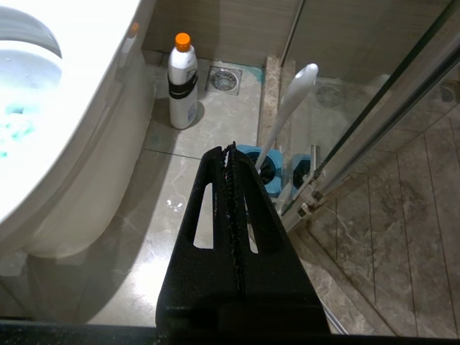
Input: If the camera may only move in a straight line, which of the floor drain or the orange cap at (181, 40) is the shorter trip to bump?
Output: the orange cap
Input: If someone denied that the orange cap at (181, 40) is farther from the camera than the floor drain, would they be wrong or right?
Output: right
